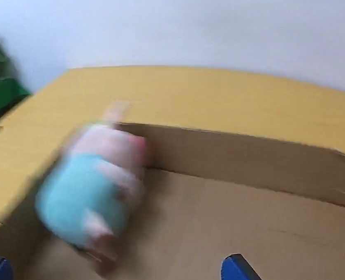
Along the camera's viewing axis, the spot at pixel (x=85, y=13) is 30.5 inches out.
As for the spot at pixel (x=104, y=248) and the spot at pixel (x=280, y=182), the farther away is the spot at pixel (x=280, y=182).
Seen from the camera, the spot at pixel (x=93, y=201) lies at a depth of 10.3 inches.
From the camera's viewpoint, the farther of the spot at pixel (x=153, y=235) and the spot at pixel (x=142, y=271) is the spot at pixel (x=153, y=235).
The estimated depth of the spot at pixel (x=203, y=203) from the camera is 12.3 inches.
